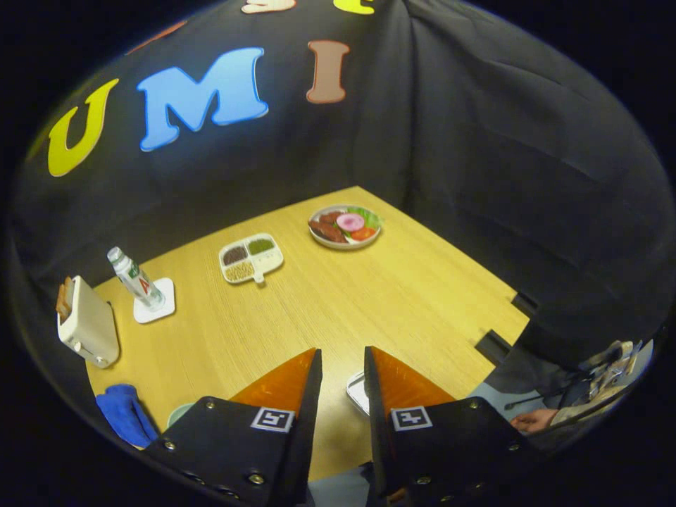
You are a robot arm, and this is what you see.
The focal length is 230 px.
Which one is closer to the lens, the divided snack tray at column 251, row 258 or the wooden table at column 341, row 303, in this image?
a. the divided snack tray
b. the wooden table
=> b.
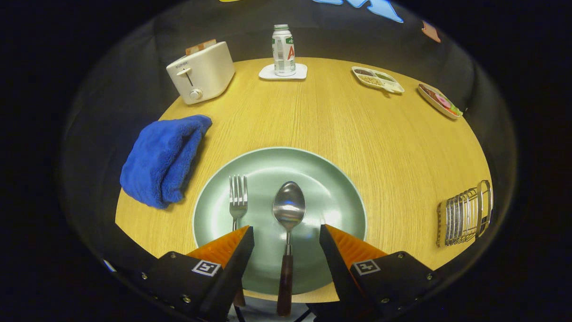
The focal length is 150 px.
Which one is closer to the lens, the round pale-green plate at column 333, row 190 or the wooden tabletop at column 314, row 119, in this image?
a. the round pale-green plate
b. the wooden tabletop
=> a.
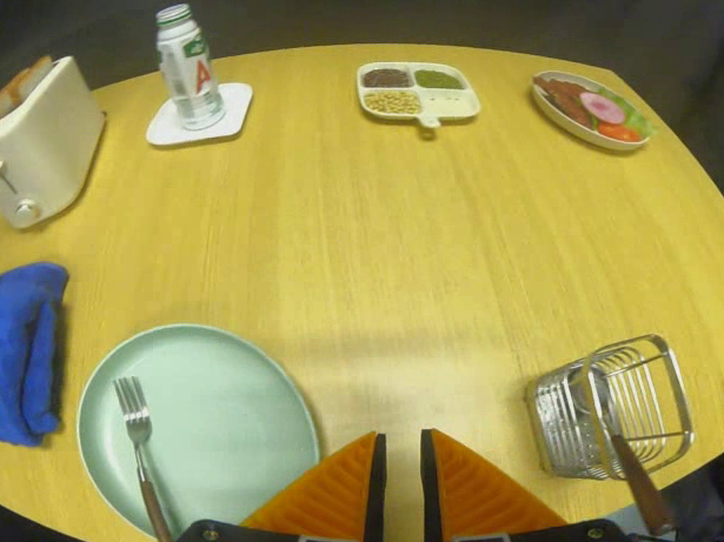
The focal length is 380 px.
Which one is closer to the lens, the split tray at column 417, row 92 or the fork at column 139, row 449, in this image?
a. the split tray
b. the fork
=> b.
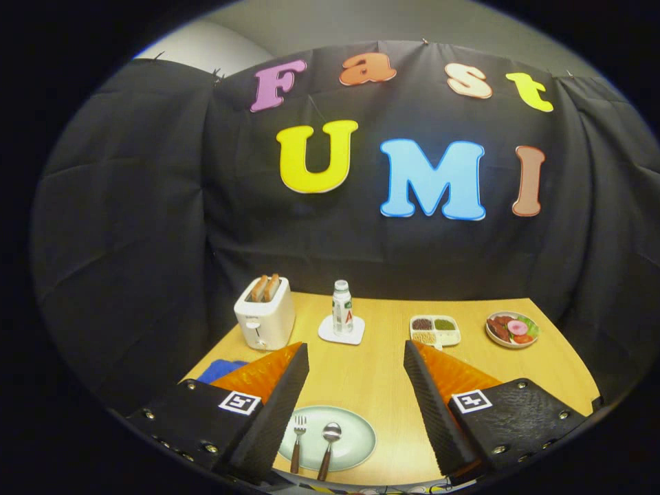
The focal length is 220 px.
Which one is closer to the lens, the wooden table at column 381, row 378 or the white coaster at column 342, row 331, in this image?
a. the white coaster
b. the wooden table
=> b.
